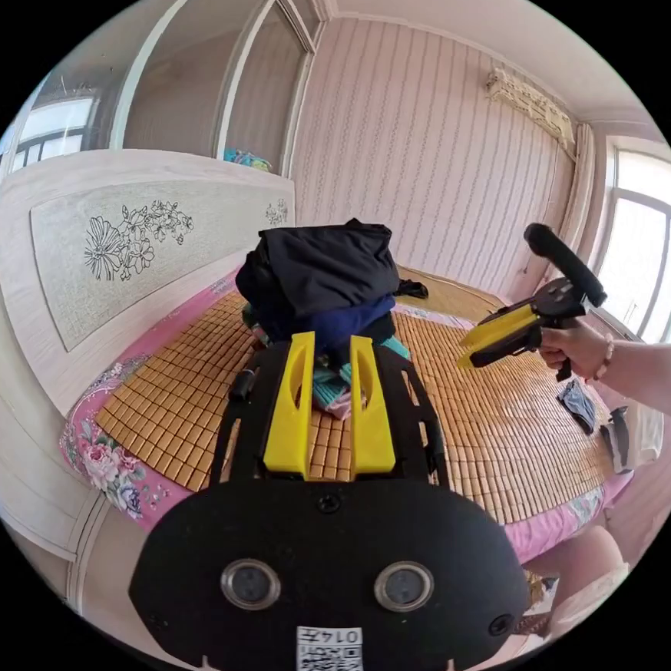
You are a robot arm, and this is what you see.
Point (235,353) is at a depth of 20.7 in.
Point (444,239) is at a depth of 63.7 in.
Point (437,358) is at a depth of 26.8 in.
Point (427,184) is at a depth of 54.9 in.
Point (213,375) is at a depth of 17.8 in.
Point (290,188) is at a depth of 53.2 in.
